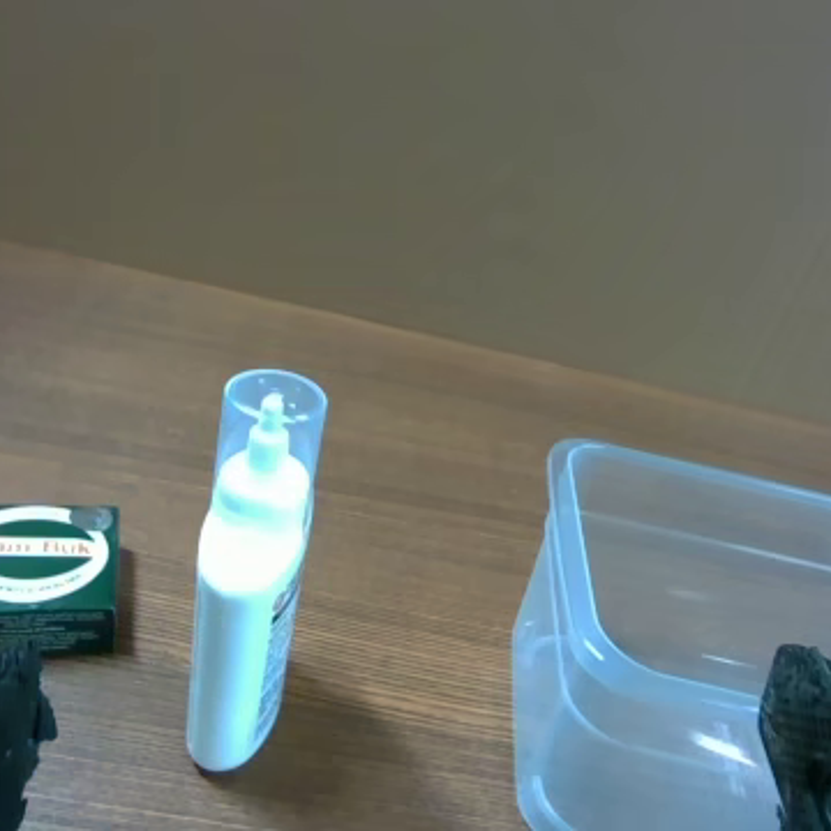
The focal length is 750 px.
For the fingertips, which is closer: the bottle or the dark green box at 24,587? The bottle
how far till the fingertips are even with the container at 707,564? 7.7 inches
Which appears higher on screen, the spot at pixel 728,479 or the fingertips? The spot at pixel 728,479
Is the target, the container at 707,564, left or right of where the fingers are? Right
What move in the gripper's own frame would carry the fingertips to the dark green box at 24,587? 5.6 inches to the left / 4.1 inches down / 5.9 inches forward
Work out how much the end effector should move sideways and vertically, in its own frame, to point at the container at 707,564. 5.2 inches to the right / 5.1 inches down
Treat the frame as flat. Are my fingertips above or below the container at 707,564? Below
